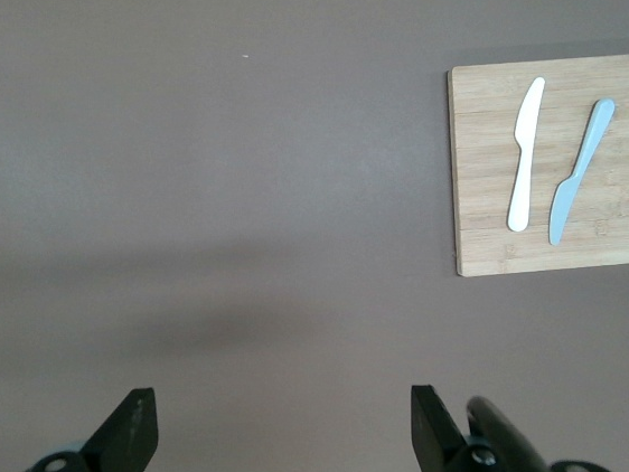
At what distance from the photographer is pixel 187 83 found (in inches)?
18.96

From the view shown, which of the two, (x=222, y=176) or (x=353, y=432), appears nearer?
(x=222, y=176)

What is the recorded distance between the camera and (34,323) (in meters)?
0.500

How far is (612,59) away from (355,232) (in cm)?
34.5

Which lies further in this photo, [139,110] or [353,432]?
[353,432]

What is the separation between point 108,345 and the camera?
50.5cm

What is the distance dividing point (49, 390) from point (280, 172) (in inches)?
14.81

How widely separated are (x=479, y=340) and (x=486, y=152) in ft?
0.730

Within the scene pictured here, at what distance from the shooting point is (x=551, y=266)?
50.1cm

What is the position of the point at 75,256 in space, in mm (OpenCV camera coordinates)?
(-276, 24, 495)

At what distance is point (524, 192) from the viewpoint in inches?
19.29

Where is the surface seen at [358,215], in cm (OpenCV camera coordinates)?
(5.1, -2.4, 50.2)

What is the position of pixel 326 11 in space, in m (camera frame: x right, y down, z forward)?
(0.013, -0.250, 0.480)

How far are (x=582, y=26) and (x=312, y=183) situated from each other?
35.7 cm

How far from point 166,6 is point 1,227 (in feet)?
1.026

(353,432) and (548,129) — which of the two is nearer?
(548,129)

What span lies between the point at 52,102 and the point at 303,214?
0.308 metres

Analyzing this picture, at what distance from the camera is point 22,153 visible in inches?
18.96

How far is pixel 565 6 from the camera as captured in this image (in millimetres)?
489

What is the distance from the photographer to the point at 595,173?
492mm

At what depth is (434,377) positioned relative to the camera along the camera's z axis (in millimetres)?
523
